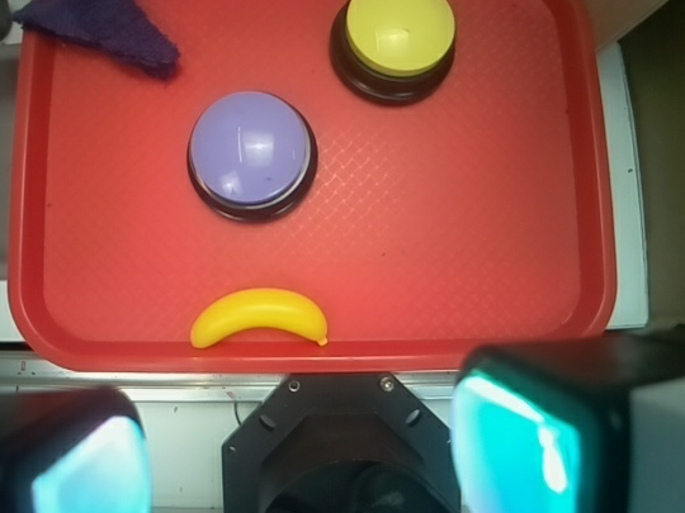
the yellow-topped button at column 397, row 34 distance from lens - 10.4 inches.
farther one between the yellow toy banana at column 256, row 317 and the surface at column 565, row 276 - The surface at column 565, row 276.
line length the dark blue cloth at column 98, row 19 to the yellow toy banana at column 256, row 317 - 9.1 inches.
